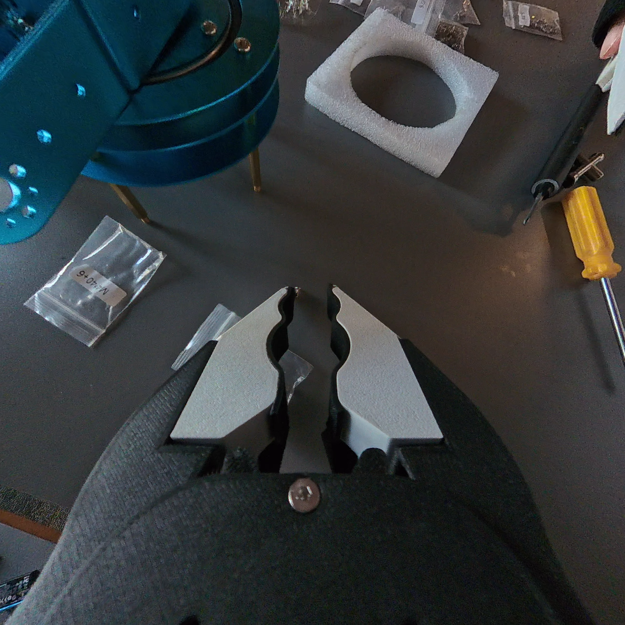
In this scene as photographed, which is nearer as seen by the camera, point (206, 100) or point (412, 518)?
point (412, 518)

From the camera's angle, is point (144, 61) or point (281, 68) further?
point (281, 68)

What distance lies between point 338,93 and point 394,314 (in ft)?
0.535

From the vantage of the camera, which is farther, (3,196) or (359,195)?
(359,195)

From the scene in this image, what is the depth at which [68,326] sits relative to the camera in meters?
0.136

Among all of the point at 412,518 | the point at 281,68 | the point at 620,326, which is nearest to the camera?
the point at 412,518

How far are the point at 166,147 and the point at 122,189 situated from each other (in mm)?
53

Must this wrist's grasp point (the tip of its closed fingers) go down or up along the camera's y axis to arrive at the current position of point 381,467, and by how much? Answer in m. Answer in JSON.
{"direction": "down", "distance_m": 0.048}

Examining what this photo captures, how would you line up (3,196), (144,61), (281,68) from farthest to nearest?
1. (281,68)
2. (144,61)
3. (3,196)

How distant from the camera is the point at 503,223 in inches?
7.46

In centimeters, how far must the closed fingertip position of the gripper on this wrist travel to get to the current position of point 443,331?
8.5

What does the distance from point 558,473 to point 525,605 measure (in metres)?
0.157

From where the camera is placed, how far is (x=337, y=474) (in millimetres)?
53

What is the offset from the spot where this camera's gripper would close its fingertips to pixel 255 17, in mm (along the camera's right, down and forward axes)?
(-23, -106, -46)

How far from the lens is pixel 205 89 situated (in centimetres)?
9.4

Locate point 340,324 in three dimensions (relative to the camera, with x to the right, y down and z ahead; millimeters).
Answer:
(11, 5, 103)

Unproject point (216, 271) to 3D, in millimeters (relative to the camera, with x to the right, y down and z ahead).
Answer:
(-56, -24, 155)

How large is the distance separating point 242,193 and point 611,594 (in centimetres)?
29.7

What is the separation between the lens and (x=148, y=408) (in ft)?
0.234

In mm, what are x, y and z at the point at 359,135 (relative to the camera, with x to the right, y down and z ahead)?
(35, -133, 197)

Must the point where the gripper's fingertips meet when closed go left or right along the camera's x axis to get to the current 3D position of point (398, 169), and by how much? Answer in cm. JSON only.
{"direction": "right", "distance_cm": 6.4}

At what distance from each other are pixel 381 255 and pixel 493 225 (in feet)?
0.299

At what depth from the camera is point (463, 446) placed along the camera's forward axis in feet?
0.202

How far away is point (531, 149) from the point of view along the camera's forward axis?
21.3cm

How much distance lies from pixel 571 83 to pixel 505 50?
0.068m

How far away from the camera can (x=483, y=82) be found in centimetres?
20.8

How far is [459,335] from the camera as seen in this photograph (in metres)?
0.162
